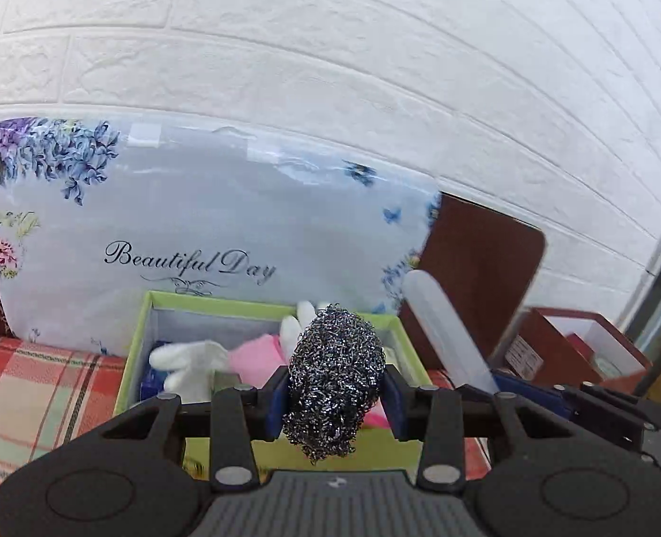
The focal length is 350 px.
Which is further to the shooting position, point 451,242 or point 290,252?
point 451,242

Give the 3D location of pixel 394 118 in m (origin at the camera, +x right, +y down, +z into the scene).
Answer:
(0.062, -0.149, 0.323)

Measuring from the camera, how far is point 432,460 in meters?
0.06

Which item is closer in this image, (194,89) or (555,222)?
(194,89)

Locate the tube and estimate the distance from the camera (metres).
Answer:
(446, 336), 0.183 metres

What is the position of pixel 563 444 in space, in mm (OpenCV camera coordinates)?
(51, 38, 58)

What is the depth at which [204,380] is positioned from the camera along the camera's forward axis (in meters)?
0.27

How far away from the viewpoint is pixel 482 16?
27.8 centimetres

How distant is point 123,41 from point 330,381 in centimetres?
32.0

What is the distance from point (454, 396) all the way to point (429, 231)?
11.57 inches

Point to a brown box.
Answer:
(574,346)

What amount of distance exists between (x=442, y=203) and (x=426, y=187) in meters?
0.03

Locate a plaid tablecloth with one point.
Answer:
[33,384]

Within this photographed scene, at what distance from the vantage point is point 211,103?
276 mm

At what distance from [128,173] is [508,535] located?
1.076 ft

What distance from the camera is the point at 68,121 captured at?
9.03 inches

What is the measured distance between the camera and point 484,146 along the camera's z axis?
35.8cm

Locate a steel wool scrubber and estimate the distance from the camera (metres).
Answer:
(335, 379), 0.129 metres

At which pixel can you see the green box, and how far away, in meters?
[138, 341], 0.263 meters

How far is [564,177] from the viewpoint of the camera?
40.6cm

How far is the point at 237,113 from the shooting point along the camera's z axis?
28.7 cm

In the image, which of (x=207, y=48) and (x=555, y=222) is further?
(x=555, y=222)
